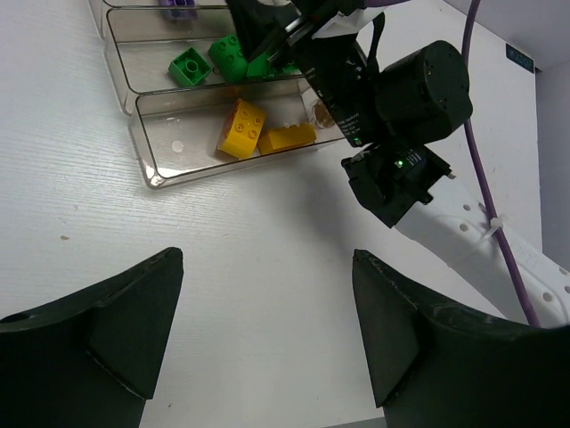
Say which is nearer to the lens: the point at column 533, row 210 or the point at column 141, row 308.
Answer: the point at column 141, row 308
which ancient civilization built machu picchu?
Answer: the inca
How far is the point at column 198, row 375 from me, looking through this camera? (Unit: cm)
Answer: 37 cm
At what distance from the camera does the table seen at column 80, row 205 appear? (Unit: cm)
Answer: 33 cm
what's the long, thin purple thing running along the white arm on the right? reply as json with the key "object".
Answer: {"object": "cable"}
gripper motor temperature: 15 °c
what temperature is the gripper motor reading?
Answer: 15 °c
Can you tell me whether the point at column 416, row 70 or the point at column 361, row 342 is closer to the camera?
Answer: the point at column 416, row 70
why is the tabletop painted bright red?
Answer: it isn't red, the tabletop is a pale whitish grey.
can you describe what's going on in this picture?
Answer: a black and white robot arm reaches in from the right over a pale tabletop, above a clear container split into compartments. the compartments hold chunky toy blocks in different colors. two dark gripper fingers poke in at the bottom of the view.
